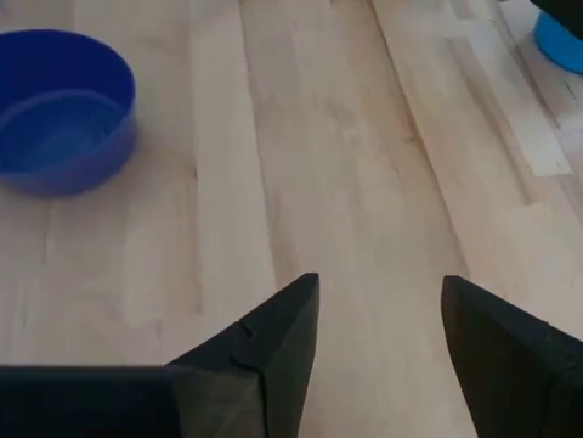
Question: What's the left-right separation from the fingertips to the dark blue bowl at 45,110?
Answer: Close to 25.1 cm to the left.

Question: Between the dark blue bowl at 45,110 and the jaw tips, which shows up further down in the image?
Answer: The jaw tips are further down in the image.

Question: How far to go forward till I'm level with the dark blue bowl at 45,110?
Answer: 22.2 cm forward.

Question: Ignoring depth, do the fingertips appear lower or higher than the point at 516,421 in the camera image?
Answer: In the camera image, the fingertips appear higher than the point at 516,421.

